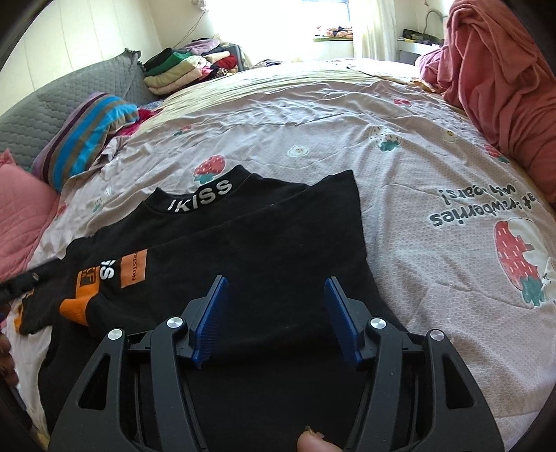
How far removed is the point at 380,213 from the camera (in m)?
0.200

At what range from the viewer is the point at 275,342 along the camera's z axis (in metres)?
0.135

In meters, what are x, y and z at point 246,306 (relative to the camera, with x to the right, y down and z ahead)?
(-0.024, 0.062, 0.161)

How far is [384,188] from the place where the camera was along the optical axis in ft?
0.733

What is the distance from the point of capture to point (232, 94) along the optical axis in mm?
714

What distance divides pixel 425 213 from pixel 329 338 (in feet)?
0.555

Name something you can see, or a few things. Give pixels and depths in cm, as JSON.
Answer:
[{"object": "pink bedsheet", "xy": [347, 139], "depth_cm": 31.5}]

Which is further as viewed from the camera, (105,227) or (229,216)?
(105,227)

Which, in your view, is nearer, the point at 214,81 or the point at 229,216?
the point at 229,216

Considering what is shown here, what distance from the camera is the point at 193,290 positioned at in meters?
0.179

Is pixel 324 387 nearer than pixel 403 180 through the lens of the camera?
Yes

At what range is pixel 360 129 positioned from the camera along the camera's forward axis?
1.076 ft

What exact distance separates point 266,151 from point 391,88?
0.466 meters

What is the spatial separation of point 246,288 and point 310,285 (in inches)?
2.09

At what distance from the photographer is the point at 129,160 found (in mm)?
458

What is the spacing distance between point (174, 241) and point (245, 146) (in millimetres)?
216

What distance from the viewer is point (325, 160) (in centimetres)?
28.9

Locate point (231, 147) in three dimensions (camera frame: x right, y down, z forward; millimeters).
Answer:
(-82, -149, 367)
